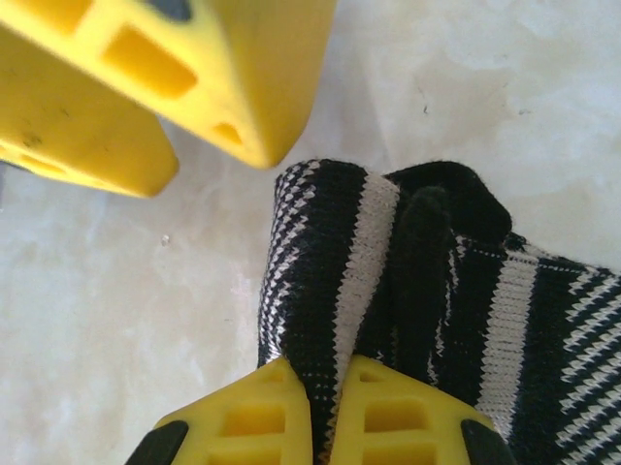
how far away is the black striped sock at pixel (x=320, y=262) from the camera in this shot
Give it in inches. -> Roughly 3.2 inches
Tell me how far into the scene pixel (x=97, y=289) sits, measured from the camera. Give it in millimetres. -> Roughly 148 millimetres
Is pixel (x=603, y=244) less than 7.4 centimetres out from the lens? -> No
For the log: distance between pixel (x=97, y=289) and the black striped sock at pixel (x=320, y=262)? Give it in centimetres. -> Roughly 10.9 centimetres
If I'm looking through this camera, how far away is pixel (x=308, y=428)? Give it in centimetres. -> Roughly 6.2 centimetres
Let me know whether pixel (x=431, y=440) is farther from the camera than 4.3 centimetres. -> Yes
